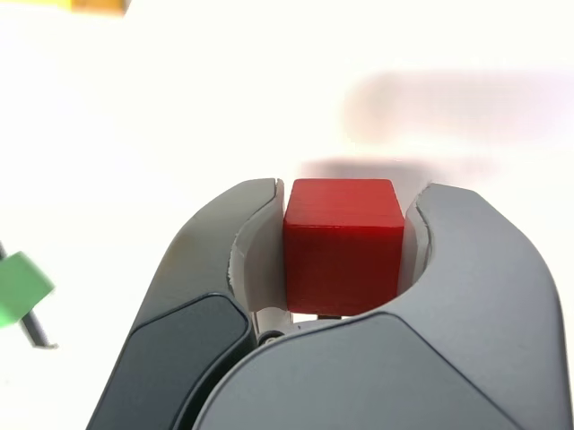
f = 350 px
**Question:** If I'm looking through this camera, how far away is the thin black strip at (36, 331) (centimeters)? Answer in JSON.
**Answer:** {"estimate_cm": 31.6}

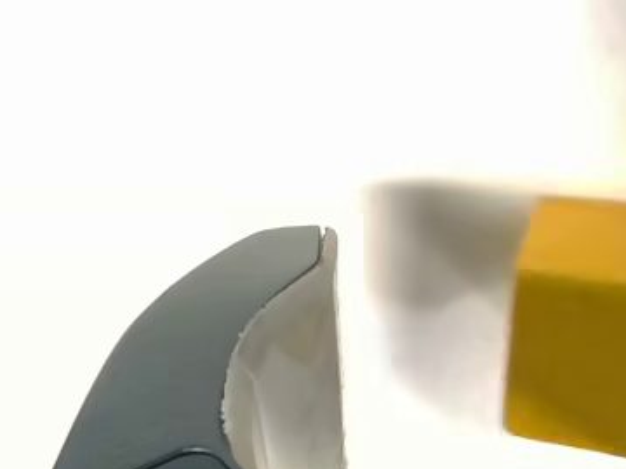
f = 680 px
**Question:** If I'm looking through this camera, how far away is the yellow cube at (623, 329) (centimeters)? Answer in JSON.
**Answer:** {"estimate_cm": 11.9}

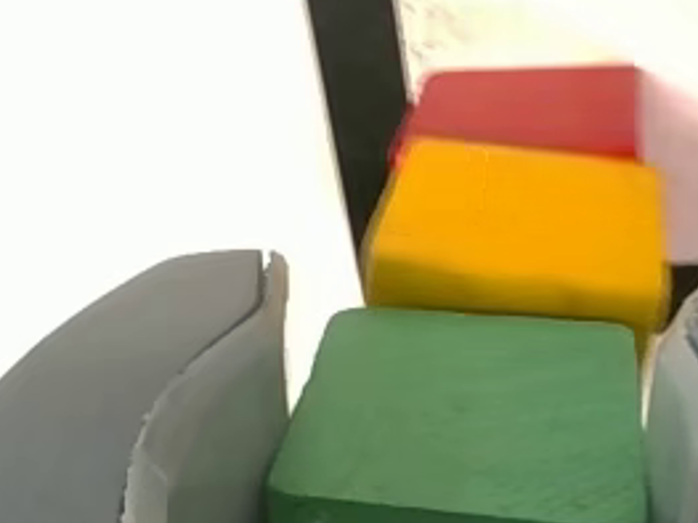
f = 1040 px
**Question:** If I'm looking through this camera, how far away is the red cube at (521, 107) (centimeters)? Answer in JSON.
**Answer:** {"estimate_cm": 18.9}

